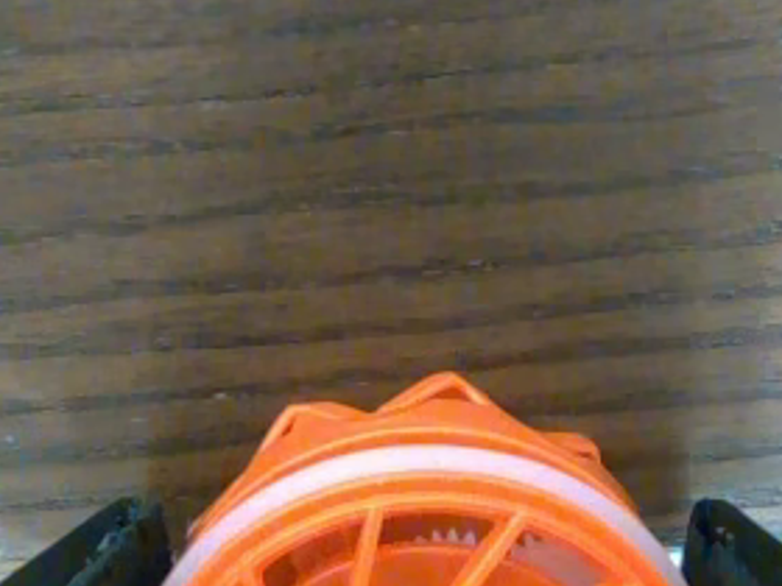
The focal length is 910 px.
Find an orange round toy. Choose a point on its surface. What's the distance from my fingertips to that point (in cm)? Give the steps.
Where the fingertips would meet: at (397, 549), depth ≈ 9.5 cm
Orange round toy: at (428, 579), depth ≈ 7.6 cm
Ahead = object depth - fingertip depth = 7.6 - 9.5 = -1.9 cm
Right of the fingertips ≈ 0.3 cm
Down from the fingertips ≈ -0.4 cm
Distance = √(ahead² + right² + down²) = √((-1.9)² + 0.3² + (-0.4)²) = 2.0 cm
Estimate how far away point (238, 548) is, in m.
0.075
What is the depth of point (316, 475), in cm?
7.6
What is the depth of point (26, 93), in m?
0.090
